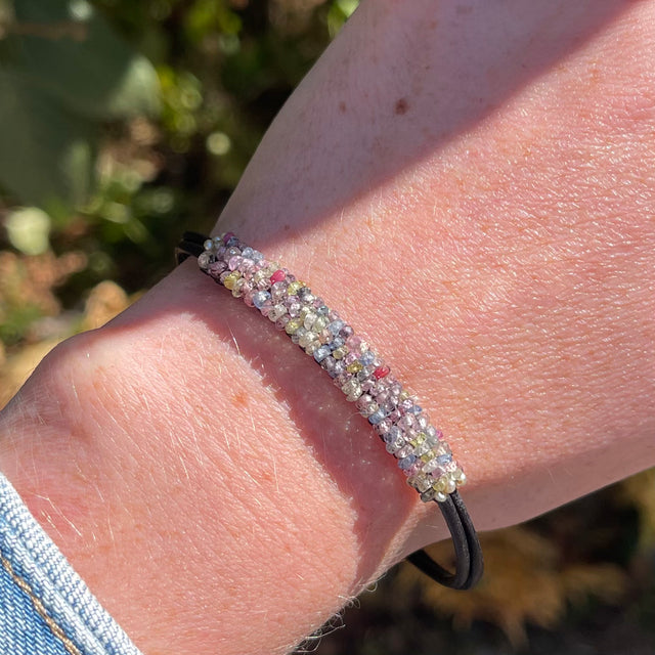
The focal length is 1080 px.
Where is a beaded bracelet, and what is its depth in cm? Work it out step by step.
Position in the image: (354, 383)
Endpoints: (194, 232), (480, 573)
Size in pixels = √((480 - 194)² + (573 - 232)²) = 445 px
Real size ≈ 6.4 cm
Depth = focal length · real size / size in pixels = 1080 · 6.4 / 445 = 15.5 cm
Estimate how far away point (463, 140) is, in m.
0.161
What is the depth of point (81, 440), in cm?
15.8
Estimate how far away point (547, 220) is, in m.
0.160
